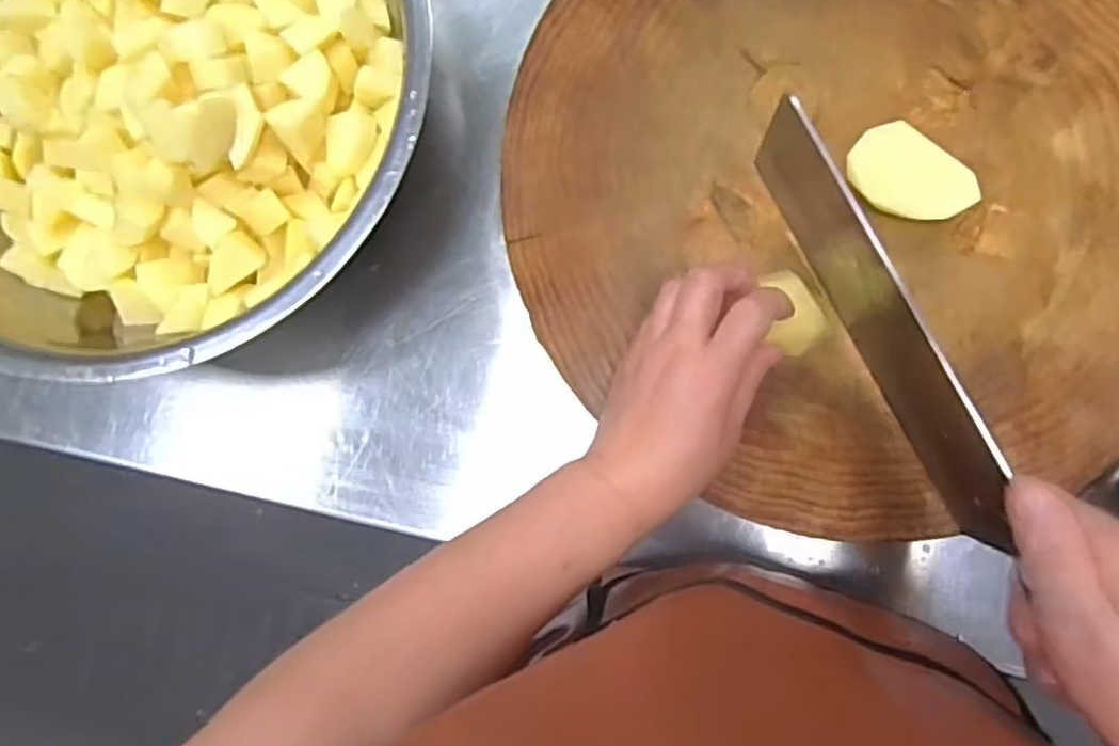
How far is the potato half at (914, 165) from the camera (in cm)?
43.5
